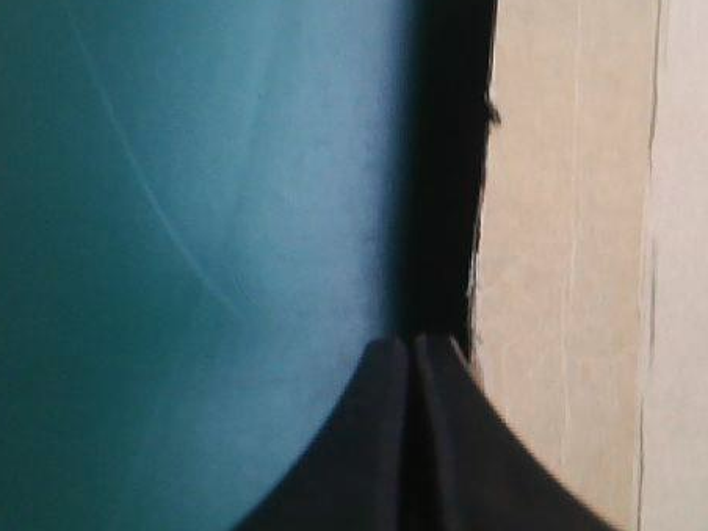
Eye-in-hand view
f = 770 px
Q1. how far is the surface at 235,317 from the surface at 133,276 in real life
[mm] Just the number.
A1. 33

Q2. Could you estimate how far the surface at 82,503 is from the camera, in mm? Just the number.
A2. 244

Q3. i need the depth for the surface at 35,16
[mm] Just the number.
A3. 233

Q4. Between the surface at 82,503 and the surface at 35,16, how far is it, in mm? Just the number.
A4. 145

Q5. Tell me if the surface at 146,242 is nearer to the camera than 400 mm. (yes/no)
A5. yes

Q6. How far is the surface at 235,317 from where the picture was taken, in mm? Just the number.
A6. 248

